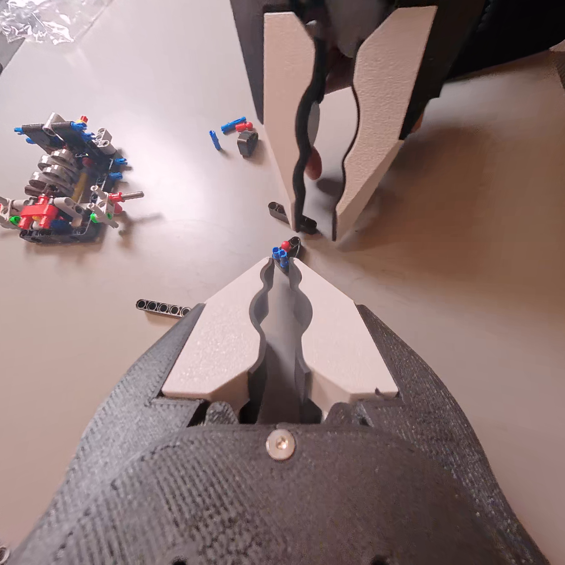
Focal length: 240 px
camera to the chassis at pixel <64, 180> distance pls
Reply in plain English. The distance from the camera to the chassis at pixel <64, 180> comes out to 7.0 inches.
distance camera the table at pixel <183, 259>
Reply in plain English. From where the picture was taken, the table at pixel <183, 259> is about 6.9 inches away.
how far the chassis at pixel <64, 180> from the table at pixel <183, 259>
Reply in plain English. Between the chassis at pixel <64, 180> and the table at pixel <183, 259>, the distance is 4.3 inches.
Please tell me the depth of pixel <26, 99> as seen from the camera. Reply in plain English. From where the picture was taken, pixel <26, 99> is about 10.0 inches away.
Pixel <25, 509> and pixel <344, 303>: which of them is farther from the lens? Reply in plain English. Between pixel <25, 509> and pixel <344, 303>, the greater distance from the camera belongs to pixel <25, 509>.
